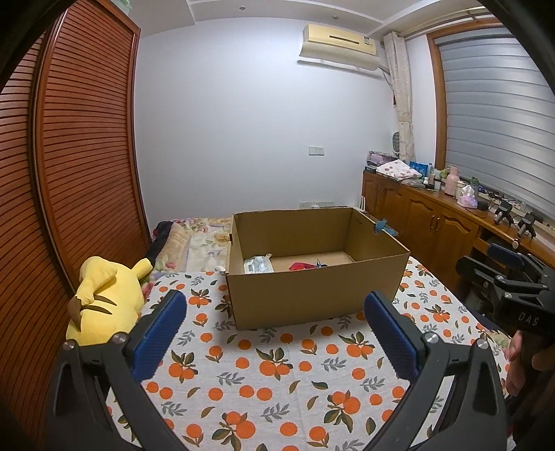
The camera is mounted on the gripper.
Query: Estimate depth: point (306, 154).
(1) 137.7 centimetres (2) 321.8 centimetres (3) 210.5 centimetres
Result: 3
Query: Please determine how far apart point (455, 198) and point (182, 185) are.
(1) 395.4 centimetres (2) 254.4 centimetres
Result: 2
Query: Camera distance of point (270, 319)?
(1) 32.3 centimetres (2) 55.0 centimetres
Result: 1
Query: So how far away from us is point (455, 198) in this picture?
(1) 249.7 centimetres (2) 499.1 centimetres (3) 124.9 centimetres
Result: 3
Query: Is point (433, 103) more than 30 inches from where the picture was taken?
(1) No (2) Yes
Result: 2
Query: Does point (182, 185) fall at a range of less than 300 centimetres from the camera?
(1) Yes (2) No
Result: 1
